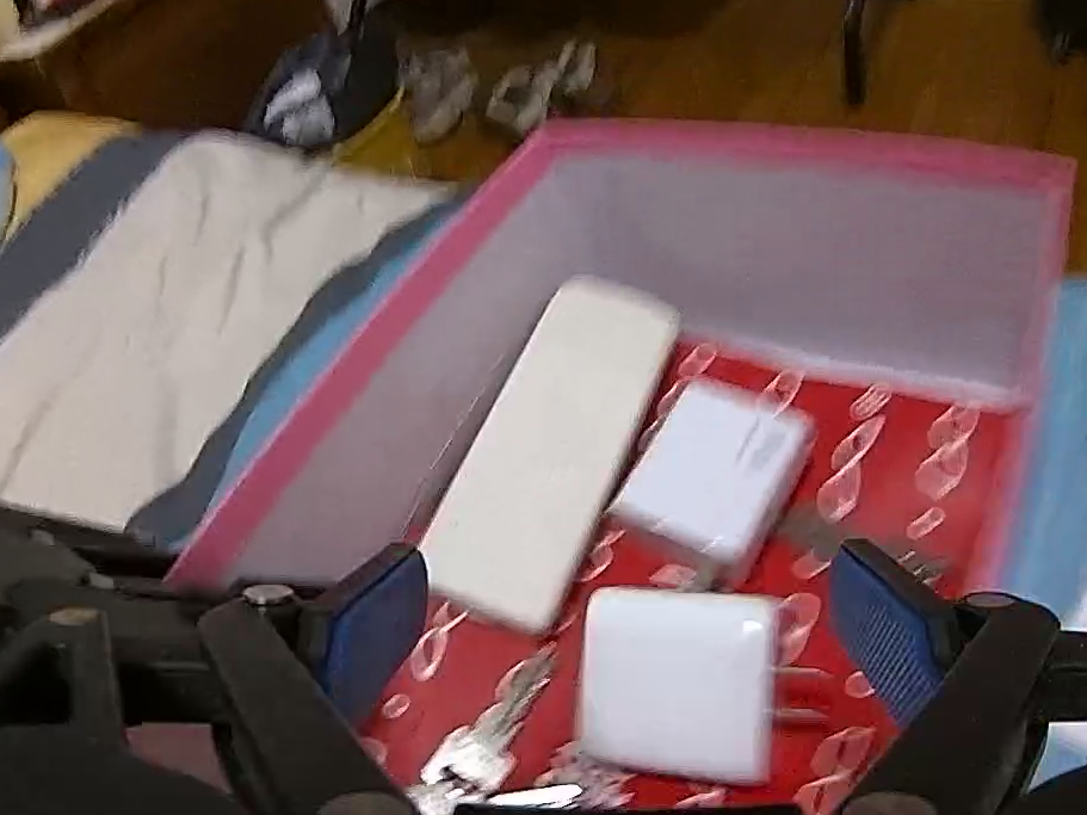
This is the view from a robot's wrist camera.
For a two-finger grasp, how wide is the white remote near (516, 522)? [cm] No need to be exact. 6 centimeters
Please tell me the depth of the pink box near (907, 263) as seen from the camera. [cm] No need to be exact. 32 centimeters
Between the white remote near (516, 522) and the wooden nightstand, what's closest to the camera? the white remote
